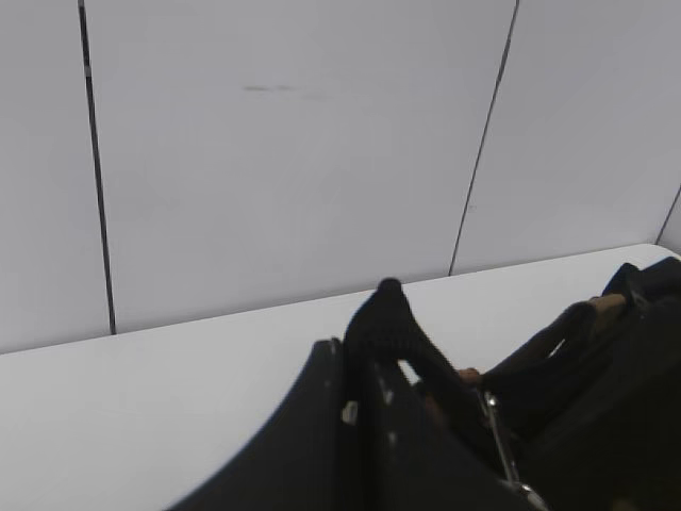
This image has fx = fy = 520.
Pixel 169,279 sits 53 centimetres from the camera.
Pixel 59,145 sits 43 centimetres from the camera.
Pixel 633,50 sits 65 centimetres from the camera.
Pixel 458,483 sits 7 centimetres from the camera.
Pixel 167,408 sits 44 centimetres from the camera.
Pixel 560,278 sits 72 centimetres from the camera.
